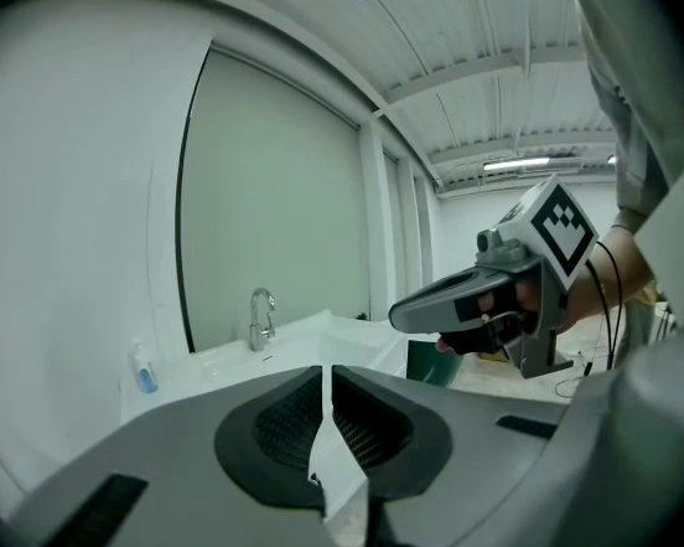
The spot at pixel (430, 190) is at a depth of 343.8 cm.
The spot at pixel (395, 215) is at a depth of 236.3 cm.
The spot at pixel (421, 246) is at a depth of 323.2 cm.
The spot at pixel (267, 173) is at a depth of 94.2 cm.
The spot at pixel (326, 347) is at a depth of 84.5 cm.
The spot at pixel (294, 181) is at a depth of 110.0 cm.
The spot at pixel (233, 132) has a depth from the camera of 76.6 cm.
